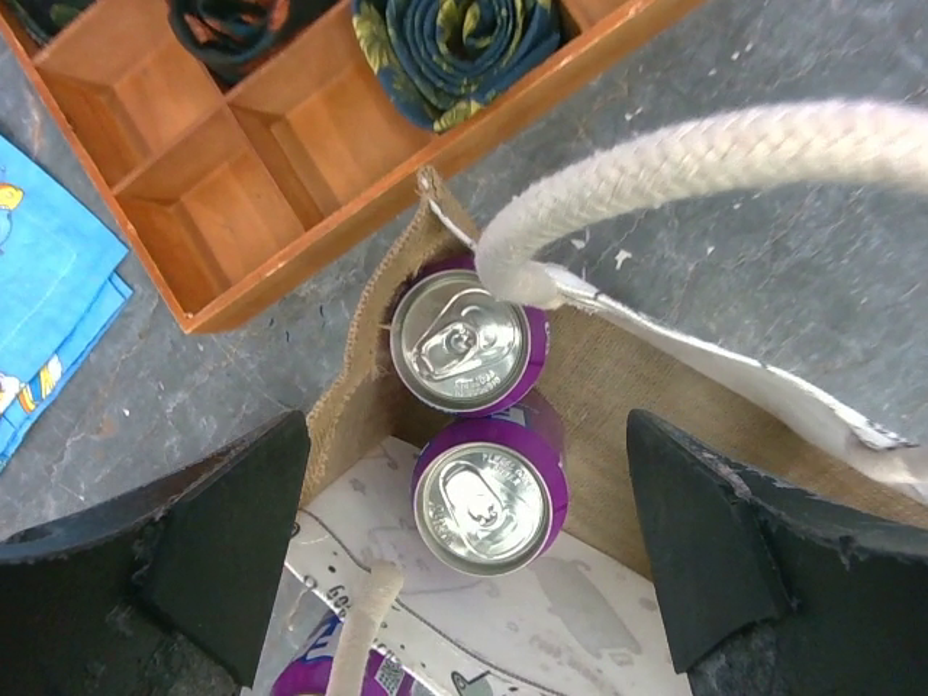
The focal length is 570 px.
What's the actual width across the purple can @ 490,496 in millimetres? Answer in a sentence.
The width across the purple can @ 490,496 works out to 60 mm.
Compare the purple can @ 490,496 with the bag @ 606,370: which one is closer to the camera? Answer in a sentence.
Weighing the purple can @ 490,496 against the bag @ 606,370 for camera distance, the nearer is the purple can.
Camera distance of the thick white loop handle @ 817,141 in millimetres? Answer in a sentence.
In camera coordinates, the thick white loop handle @ 817,141 has a depth of 66 mm.
